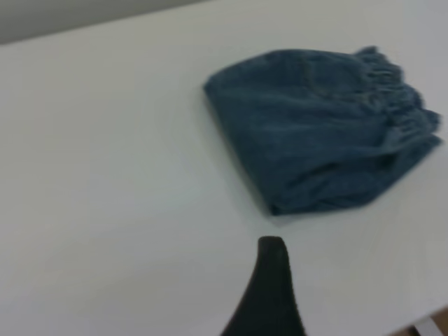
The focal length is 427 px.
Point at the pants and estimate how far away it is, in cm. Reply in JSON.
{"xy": [315, 126], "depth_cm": 51.6}
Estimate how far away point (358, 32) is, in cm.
70.6
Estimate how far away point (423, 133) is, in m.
0.528
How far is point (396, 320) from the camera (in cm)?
43.8
